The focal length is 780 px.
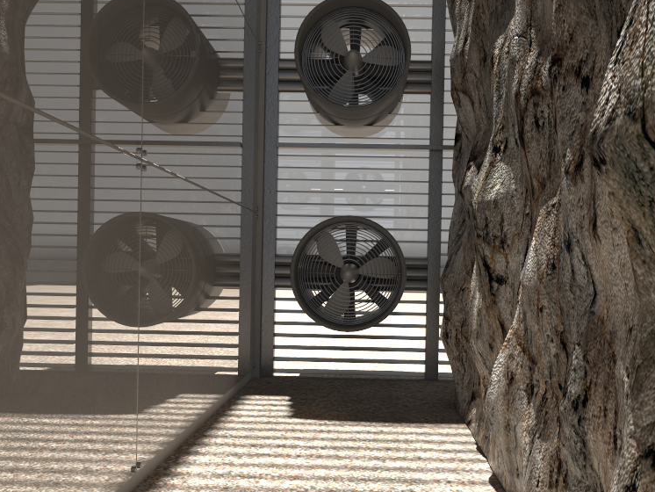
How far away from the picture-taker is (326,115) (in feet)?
38.6

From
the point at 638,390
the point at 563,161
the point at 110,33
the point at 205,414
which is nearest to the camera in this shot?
the point at 638,390

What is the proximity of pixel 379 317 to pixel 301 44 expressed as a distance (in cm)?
399

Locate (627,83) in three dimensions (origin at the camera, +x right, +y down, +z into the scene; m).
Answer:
(1.09, -0.59, 2.83)

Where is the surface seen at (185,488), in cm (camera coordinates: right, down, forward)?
(-110, 188, 600)

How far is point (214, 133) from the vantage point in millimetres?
8722

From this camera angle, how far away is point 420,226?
12137 mm

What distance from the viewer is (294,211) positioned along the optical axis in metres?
12.3

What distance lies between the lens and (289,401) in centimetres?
993

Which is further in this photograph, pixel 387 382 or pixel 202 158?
pixel 387 382

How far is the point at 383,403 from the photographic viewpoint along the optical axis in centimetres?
984

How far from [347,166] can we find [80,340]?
789 centimetres

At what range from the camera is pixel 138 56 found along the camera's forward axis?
588 centimetres

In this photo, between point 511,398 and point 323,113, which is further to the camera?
point 323,113

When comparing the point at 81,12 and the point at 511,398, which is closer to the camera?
the point at 81,12

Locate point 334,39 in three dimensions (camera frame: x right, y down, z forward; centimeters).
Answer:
(10, -297, 1132)

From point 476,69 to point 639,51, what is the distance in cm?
558

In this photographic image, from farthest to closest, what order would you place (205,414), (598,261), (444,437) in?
(205,414), (444,437), (598,261)

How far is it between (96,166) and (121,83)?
0.80 metres

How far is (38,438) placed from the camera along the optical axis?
4171mm

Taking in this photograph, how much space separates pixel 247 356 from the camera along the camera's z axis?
11250 mm

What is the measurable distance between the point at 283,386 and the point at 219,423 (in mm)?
2732

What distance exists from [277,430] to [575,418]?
180 inches
